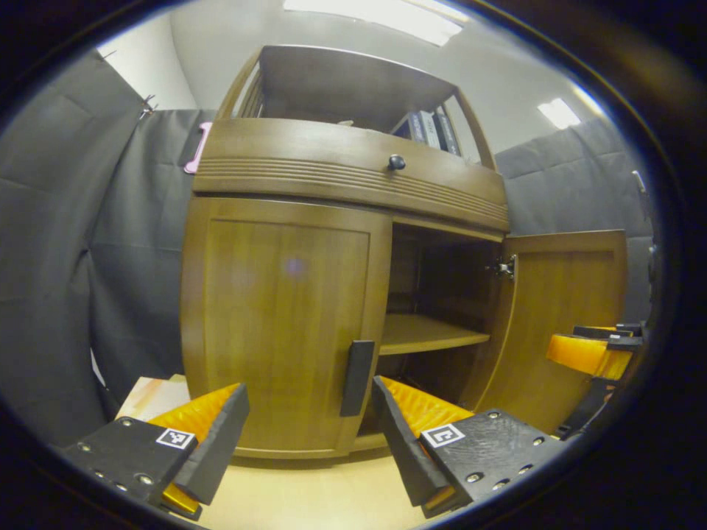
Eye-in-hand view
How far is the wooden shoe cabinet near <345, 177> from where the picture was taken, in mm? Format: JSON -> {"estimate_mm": 338}
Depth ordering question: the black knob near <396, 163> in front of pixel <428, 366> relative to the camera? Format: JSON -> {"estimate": true}
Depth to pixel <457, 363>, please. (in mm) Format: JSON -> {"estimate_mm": 537}
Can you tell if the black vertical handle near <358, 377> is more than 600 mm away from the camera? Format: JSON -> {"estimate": false}
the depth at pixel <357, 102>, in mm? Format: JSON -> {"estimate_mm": 641}
